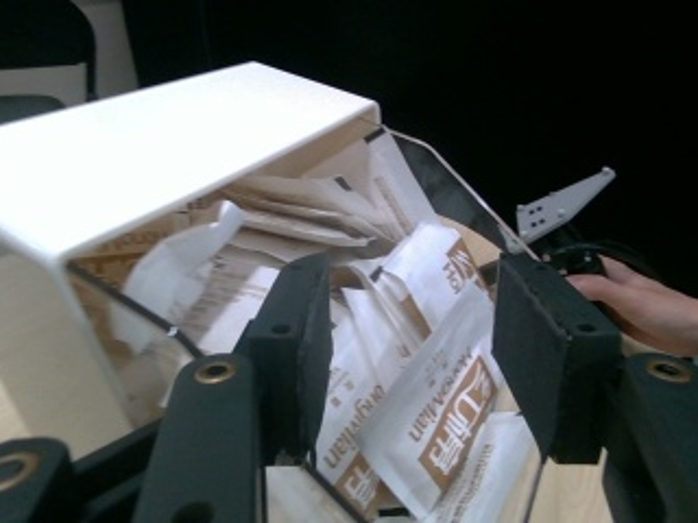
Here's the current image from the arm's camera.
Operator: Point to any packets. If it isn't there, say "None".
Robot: (x=419, y=360)
